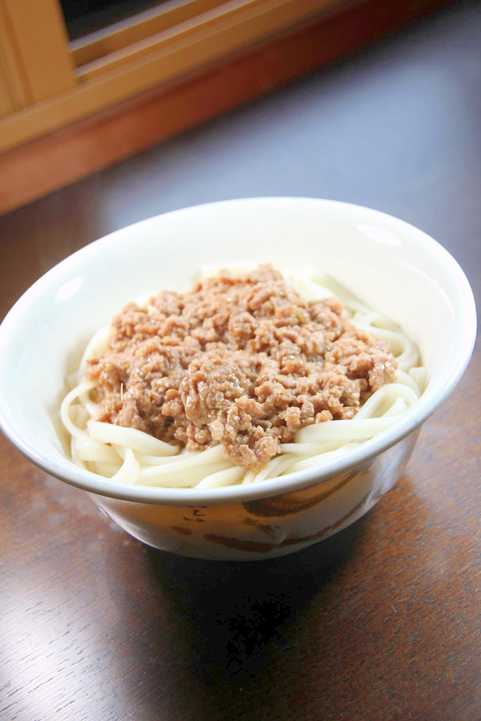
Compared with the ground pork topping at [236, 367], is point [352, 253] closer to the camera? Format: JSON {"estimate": false}
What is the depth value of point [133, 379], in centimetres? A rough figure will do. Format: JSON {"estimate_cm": 41}
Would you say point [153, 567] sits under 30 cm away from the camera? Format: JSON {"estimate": false}
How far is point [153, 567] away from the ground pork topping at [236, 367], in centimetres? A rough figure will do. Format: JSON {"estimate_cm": 8}
